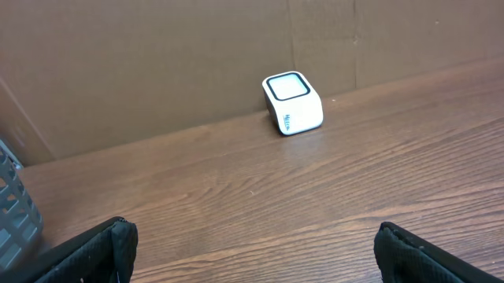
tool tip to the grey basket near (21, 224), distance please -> 36 centimeters.
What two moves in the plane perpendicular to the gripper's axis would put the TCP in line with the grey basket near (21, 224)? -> 28 centimeters left / 15 centimeters down.
